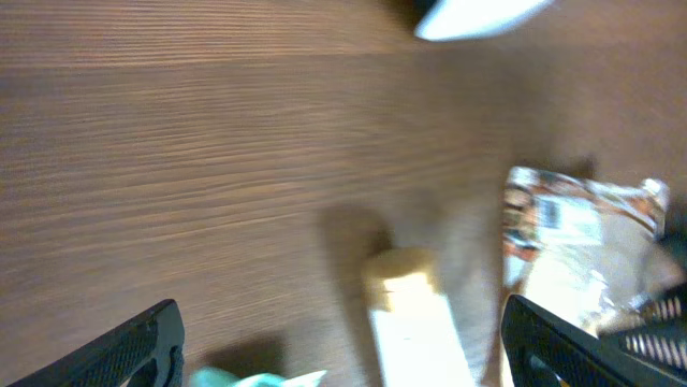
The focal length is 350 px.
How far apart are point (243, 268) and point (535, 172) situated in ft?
0.867

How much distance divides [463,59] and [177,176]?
0.765 feet

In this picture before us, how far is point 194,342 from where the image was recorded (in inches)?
8.66

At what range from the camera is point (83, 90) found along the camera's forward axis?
19.4 centimetres

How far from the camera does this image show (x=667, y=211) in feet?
1.268

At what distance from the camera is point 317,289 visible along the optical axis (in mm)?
247

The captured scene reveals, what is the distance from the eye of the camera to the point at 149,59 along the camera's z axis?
205 millimetres

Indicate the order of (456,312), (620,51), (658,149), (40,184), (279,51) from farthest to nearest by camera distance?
(658,149)
(620,51)
(456,312)
(279,51)
(40,184)

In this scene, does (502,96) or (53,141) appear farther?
(502,96)

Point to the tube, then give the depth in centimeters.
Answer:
(413,321), 22.7 centimeters

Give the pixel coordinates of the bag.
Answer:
[575,247]

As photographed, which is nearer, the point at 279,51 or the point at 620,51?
the point at 279,51

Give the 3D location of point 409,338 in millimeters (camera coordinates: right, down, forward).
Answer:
(43, 95, 230)

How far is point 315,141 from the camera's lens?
0.243 metres

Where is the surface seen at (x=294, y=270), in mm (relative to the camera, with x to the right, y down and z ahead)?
(-35, 53, 241)

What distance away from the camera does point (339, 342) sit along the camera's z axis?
25.5 cm

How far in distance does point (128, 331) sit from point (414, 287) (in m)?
0.175

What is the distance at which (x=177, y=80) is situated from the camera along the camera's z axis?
211 mm

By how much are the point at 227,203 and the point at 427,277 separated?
13.7 cm
